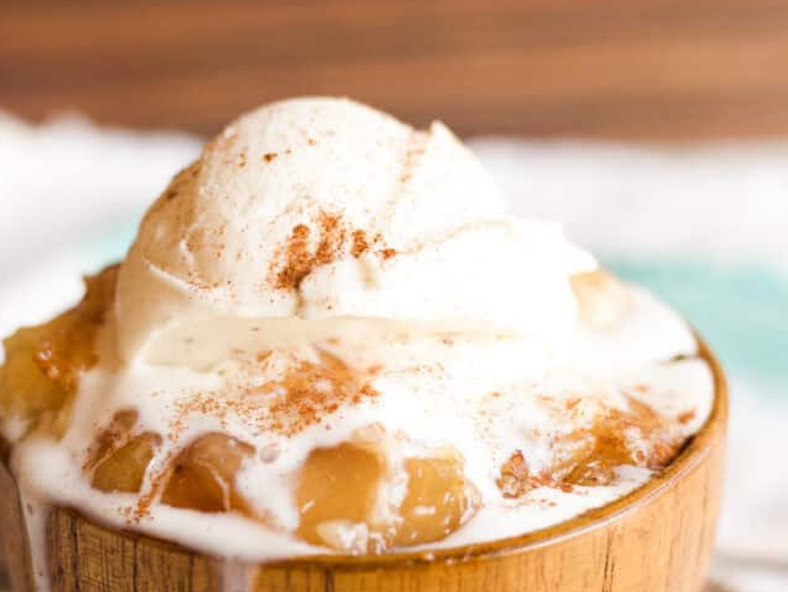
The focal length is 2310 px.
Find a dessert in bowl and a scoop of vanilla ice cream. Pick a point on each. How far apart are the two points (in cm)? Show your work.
Dessert in bowl: at (356, 475), depth ~ 33.6 cm
Scoop of vanilla ice cream: at (335, 237), depth ~ 36.5 cm
Offset across the image ~ 3.8 cm
Depth offset = 36.5 - 33.6 = 2.9 cm
Total distance = sqrt(offset across the image**2 + depth offset**2) = sqrt(3.8**2 + 2.9**2) = 4.8 cm
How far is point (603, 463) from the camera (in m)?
0.351
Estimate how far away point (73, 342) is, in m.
0.377
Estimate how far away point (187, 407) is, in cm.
35.3
